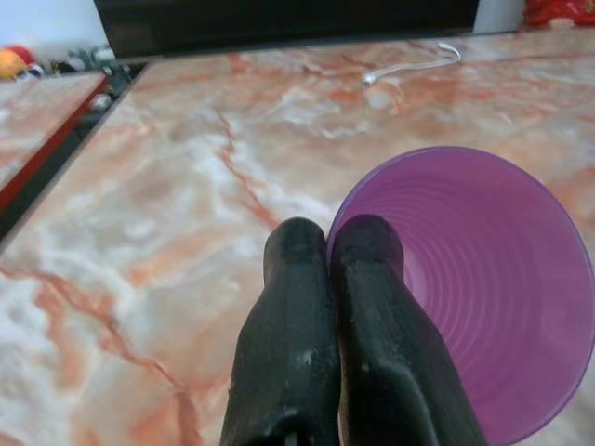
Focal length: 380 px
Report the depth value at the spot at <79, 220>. Depth: 35.9 cm.
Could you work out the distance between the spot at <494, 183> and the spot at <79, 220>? It's about 36.9 cm.
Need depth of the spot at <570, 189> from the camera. The spot at <570, 189> sits about 34.8 cm away.
